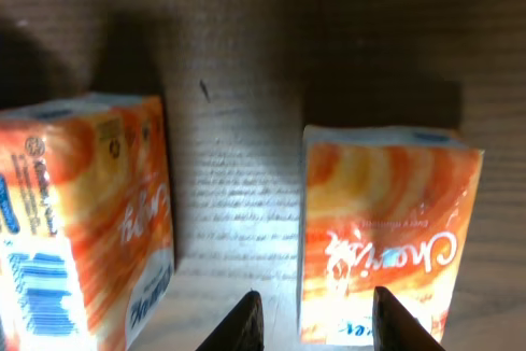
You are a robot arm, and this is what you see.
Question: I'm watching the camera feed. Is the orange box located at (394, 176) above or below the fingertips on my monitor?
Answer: above

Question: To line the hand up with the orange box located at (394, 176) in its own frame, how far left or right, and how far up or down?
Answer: 2.3 cm right, 3.5 cm up

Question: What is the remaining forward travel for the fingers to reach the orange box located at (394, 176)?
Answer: ~1.9 cm

